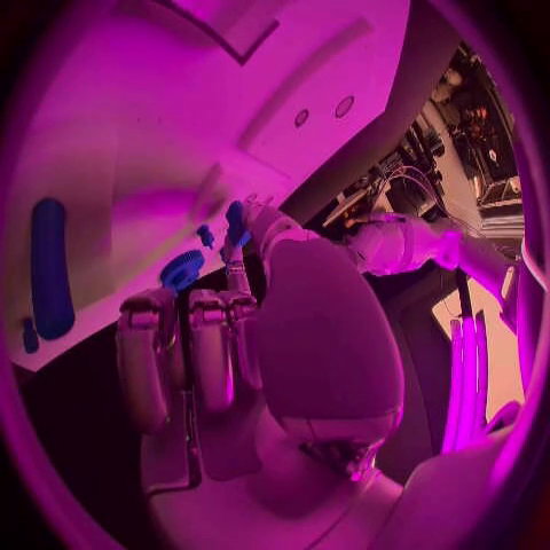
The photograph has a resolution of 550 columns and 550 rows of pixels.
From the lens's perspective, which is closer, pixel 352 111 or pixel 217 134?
pixel 217 134

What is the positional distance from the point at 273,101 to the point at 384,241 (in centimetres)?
26.8

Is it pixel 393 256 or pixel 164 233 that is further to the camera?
pixel 393 256

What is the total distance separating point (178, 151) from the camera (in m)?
0.066

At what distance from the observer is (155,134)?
0.159 feet

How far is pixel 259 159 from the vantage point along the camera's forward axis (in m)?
0.115

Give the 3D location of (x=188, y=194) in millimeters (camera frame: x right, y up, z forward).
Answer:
(-61, 47, 99)

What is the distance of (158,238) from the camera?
0.112m

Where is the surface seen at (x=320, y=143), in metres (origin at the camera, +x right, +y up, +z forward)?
(0.054, 0.114, 0.141)

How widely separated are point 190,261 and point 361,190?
60.94 inches

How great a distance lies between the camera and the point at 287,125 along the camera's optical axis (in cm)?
9.3

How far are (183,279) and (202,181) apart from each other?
0.123m

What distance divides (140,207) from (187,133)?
0.158 ft

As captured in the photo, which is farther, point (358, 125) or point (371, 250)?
point (371, 250)

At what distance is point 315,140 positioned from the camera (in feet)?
0.427

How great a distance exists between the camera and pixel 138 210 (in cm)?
7.4

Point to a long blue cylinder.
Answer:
(48, 267)

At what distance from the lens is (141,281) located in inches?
5.45
